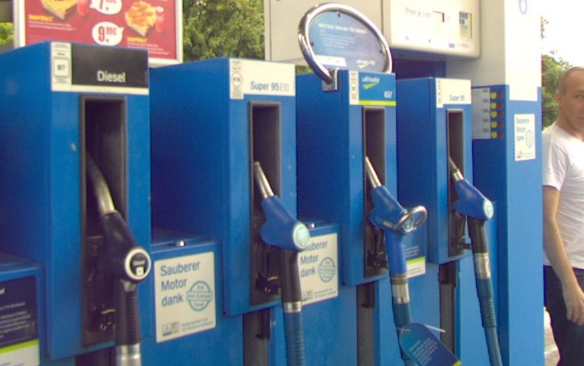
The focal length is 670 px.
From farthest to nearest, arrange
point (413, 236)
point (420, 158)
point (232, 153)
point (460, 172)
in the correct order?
point (420, 158), point (413, 236), point (460, 172), point (232, 153)

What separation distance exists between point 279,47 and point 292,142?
0.31 metres

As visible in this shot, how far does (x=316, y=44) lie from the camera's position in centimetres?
192

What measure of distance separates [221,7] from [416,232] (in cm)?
990

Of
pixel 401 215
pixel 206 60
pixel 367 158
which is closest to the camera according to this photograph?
pixel 206 60

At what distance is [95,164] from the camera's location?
1.79 metres

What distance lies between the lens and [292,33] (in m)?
1.56

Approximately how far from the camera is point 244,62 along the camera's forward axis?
158 centimetres

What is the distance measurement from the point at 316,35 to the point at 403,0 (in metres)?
0.32

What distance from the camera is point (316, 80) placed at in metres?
1.69

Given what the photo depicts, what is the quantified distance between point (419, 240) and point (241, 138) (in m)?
8.52

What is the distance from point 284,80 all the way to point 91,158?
2.06ft

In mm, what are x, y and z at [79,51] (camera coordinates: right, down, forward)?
(-424, -251, 1281)

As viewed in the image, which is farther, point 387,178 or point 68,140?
point 387,178

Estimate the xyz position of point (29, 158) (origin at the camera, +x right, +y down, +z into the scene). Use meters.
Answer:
(-0.80, -0.07, 1.96)

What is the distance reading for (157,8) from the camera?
5.05ft

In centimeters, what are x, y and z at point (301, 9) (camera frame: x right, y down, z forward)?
(3, -51, 203)

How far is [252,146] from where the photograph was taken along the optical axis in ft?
6.21

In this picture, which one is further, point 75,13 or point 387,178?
point 387,178

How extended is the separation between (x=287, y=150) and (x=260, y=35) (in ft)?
1.58

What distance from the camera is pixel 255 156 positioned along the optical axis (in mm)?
2039

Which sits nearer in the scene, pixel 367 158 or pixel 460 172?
pixel 367 158

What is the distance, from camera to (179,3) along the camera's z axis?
5.15 feet
